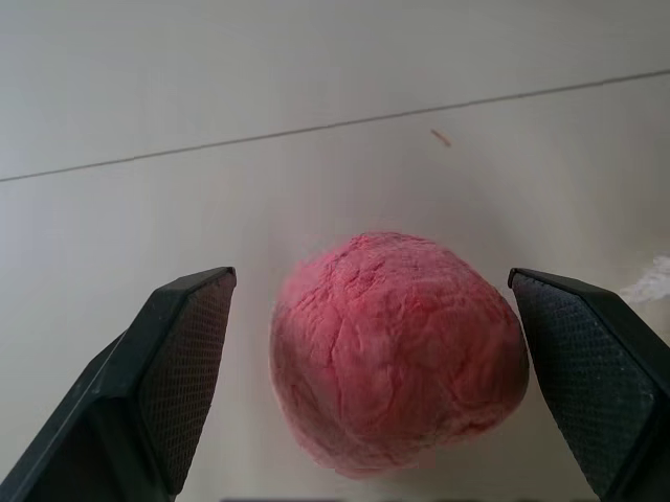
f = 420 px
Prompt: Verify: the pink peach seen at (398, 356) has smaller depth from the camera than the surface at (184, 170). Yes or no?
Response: yes

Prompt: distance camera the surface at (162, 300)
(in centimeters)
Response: I'd say 7.4 centimeters.

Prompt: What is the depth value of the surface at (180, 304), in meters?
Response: I'd estimate 0.074 meters.

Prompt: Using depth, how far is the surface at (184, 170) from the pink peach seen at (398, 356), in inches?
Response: About 5.1 inches.

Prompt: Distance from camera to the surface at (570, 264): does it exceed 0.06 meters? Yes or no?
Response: yes

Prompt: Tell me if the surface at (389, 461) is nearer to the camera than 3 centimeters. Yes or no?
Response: no

